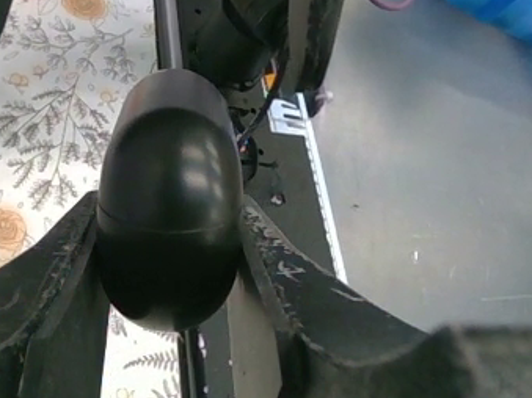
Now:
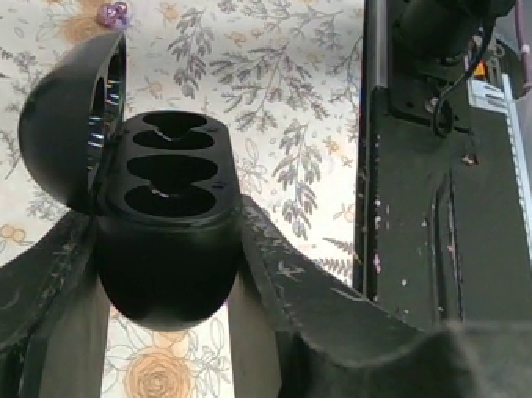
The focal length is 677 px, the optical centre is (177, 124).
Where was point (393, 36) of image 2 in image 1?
[189, 59]
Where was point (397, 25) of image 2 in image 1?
[194, 47]
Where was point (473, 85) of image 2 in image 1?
[272, 107]
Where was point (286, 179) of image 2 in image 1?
hidden
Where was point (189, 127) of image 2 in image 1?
moved
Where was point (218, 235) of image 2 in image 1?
on the gripper
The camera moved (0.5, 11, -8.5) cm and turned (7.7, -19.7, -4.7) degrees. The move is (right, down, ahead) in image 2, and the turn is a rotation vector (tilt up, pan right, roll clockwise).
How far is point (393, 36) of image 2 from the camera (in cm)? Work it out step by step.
In image 1: (189, 59)
Lens distortion: small
Corrected for the turn = (189, 59) rotated by (-7.7, 19.7, 4.7) degrees = (435, 161)
Parallax in y = 161 - 36 = 125 px
Pixels from centre = 161 - 124 = 37 px
Depth = (focal length * move down - pixels from centre * move ahead) / parallax = (677 * 11 - 37 * (-8.5)) / 125 = (7447 - (-314.5)) / 125 = 7761.5 / 125 = 62.1 cm
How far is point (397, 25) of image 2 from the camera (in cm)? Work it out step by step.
In image 1: (194, 47)
Lens distortion: small
Corrected for the turn = (194, 47) rotated by (-7.7, 19.7, 4.7) degrees = (441, 149)
Parallax in y = 149 - 25 = 124 px
Pixels from centre = 149 - 124 = 25 px
Depth = (focal length * move down - pixels from centre * move ahead) / parallax = (677 * 11 - 25 * (-8.5)) / 124 = (7447 - (-212.5)) / 124 = 7659.5 / 124 = 61.8 cm
